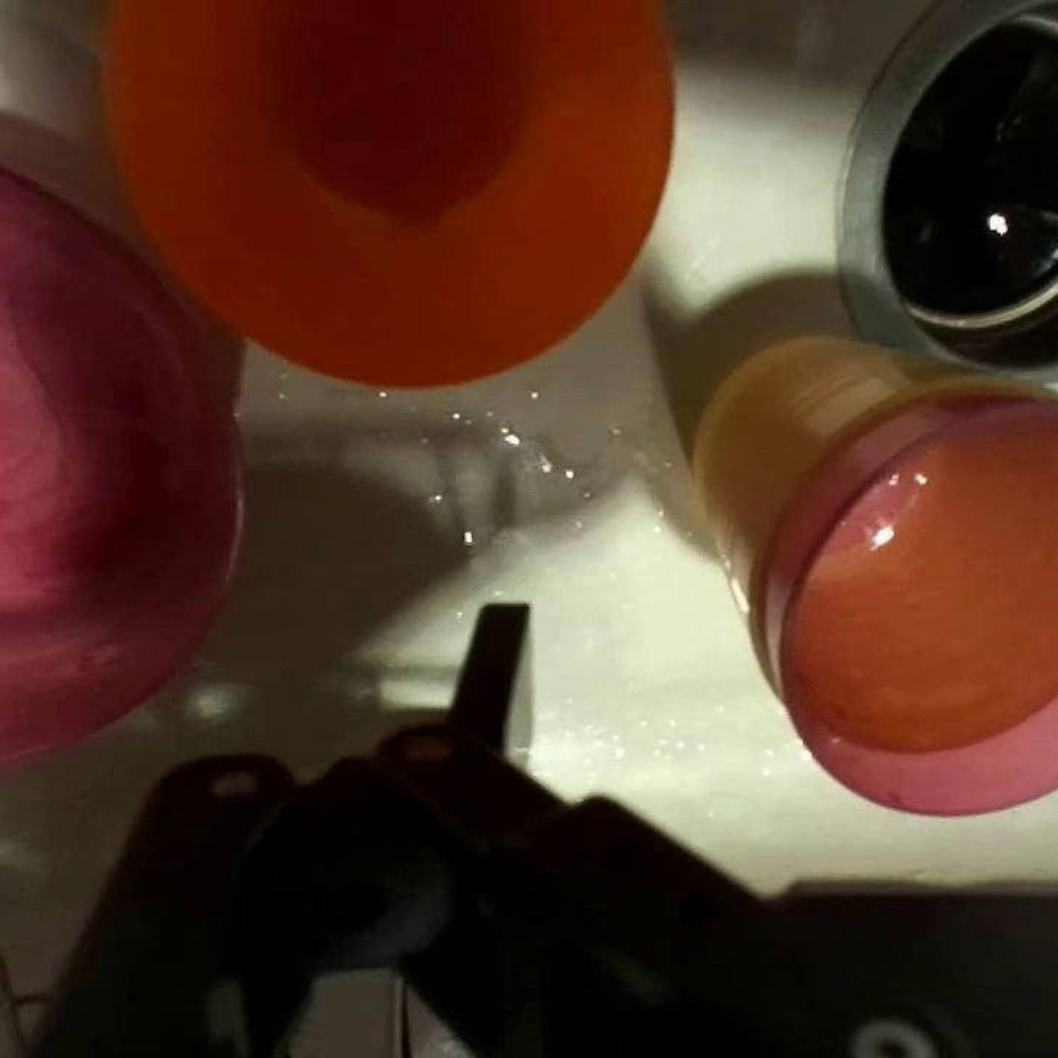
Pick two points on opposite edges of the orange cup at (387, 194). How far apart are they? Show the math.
Physical span: about 7.3 cm
Endpoints: (131, 194), (660, 194)
Span in the image = 660 - 131 = 529 px
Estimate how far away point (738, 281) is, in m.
0.253
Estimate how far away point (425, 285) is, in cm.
17.7
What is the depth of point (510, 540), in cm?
26.6
